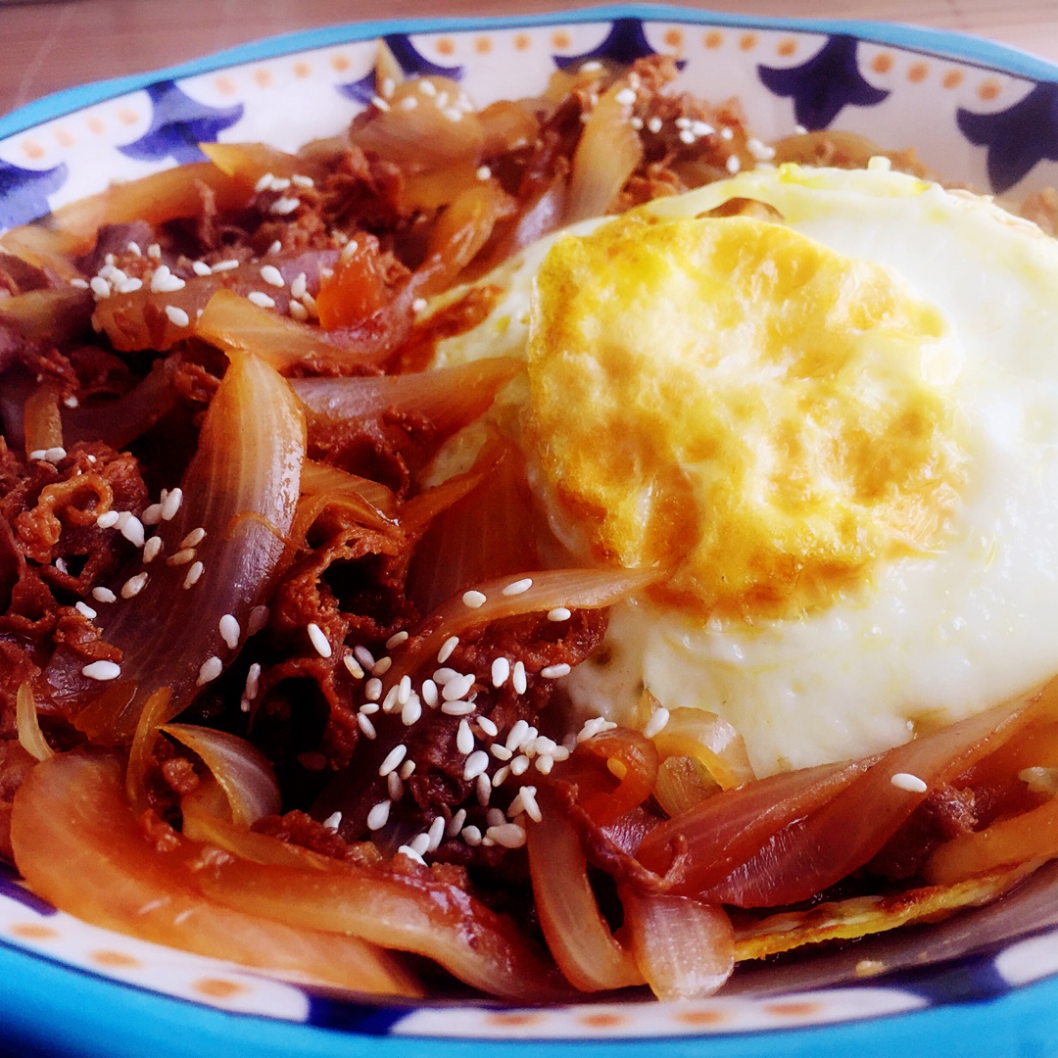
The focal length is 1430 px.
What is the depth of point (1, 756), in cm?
15.7
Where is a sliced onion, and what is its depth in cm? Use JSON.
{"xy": [161, 883], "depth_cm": 14.7}
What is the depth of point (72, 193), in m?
0.23
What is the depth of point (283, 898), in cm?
14.4
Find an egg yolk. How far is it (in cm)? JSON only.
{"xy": [739, 410], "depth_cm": 16.3}
